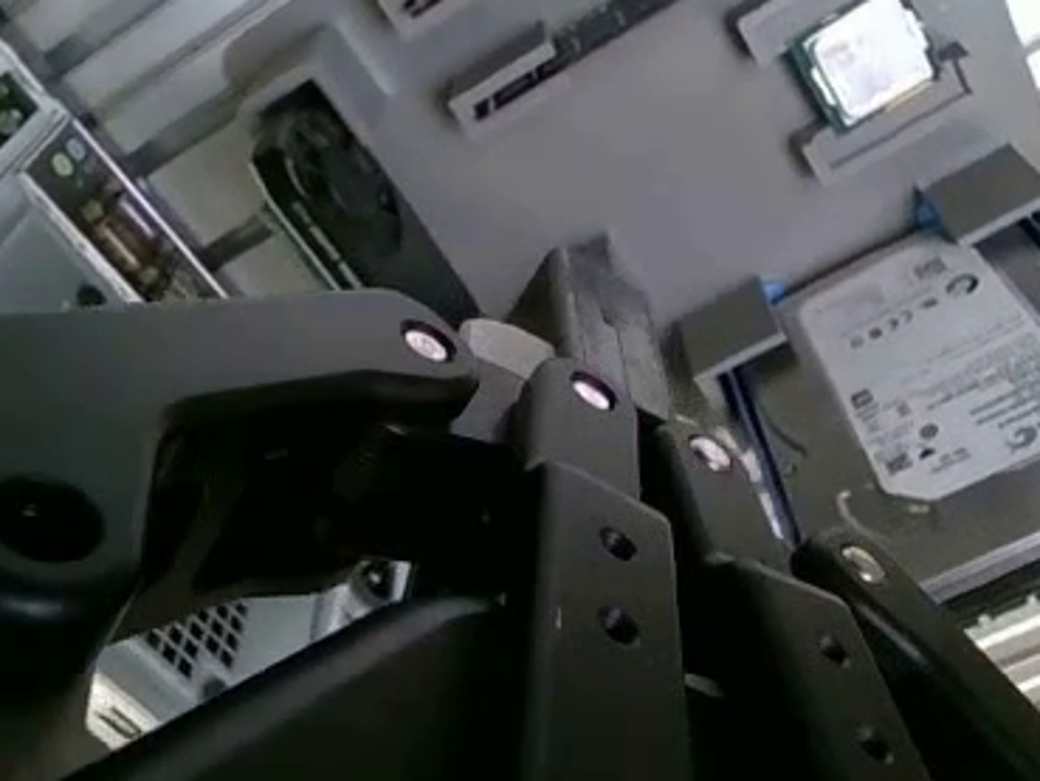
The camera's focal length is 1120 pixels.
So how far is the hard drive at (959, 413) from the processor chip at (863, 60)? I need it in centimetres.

It comes to 11.1 centimetres.

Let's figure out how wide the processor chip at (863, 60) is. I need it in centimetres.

roughly 3.6 centimetres

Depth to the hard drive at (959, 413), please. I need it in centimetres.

Approximately 30.8 centimetres.

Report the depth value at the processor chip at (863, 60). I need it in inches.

I'd estimate 13.3 inches.

